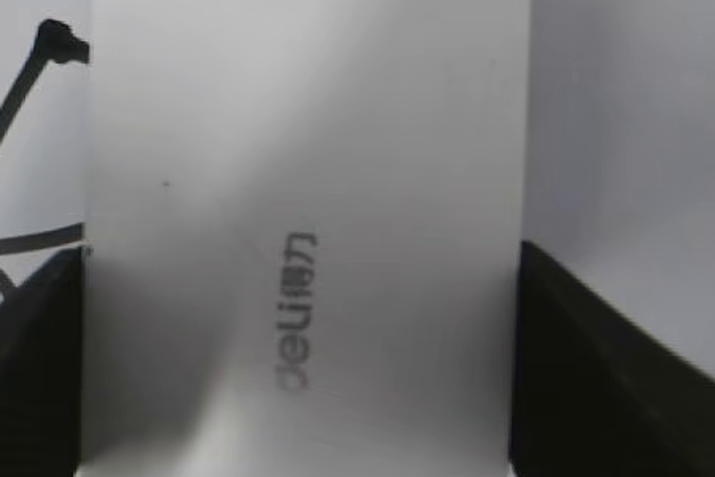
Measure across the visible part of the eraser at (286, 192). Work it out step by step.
Real span ≈ 5.9 cm
Edges: (93, 188), (522, 198)
Span in the image = √((522 − 93)² + (198 − 188)²) = 429 px
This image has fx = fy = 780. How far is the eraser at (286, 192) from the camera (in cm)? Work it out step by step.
Distance = focal length × real span ÷ span in the image = 780 × 5.9 ÷ 429 = 10.7 cm
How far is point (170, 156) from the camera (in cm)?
10.8
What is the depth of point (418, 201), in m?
0.107
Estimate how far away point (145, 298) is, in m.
0.108
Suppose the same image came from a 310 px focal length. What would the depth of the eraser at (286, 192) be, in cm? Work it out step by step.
Distance = focal length × real span ÷ span in the image = 310 × 5.9 ÷ 429 = 4.3 cm
